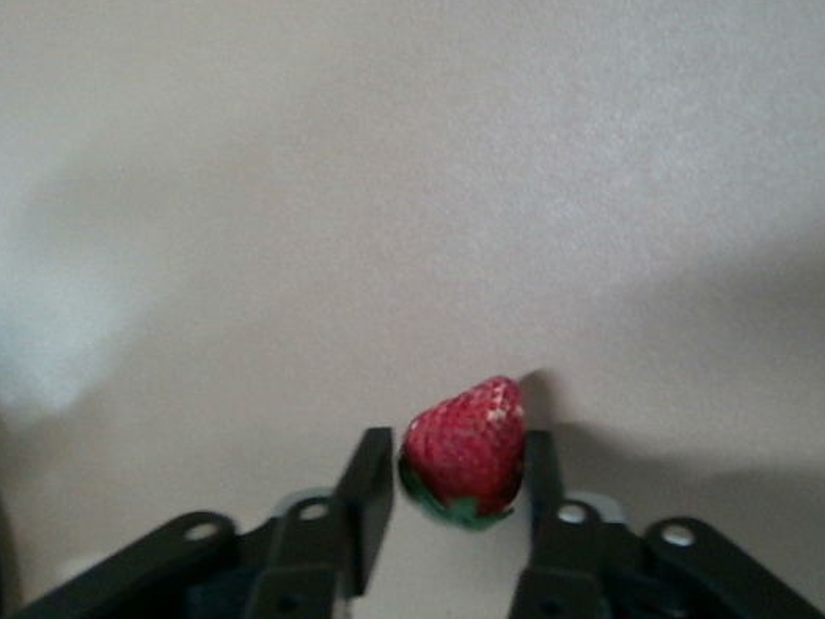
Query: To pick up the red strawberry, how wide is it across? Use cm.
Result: 2.9
